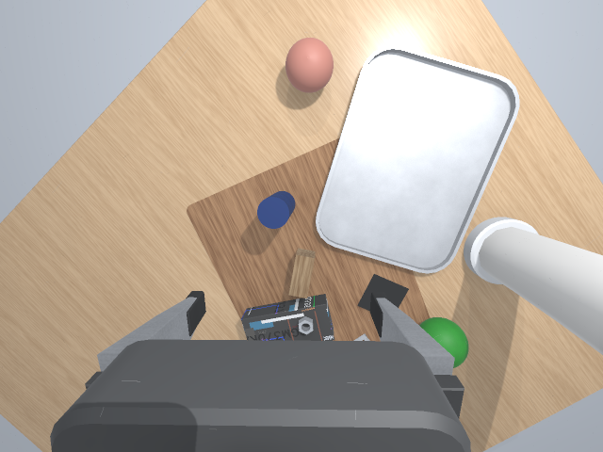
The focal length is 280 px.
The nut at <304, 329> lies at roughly 0.389 metres from the camera.
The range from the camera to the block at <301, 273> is 0.379 metres.
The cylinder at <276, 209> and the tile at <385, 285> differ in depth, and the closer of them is the cylinder.
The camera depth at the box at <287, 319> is 0.393 metres.
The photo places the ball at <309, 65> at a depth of 0.305 metres.
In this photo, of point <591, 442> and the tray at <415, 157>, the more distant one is point <591, 442>.
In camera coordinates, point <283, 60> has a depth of 0.357 metres.
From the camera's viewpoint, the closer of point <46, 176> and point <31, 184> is point <46, 176>.
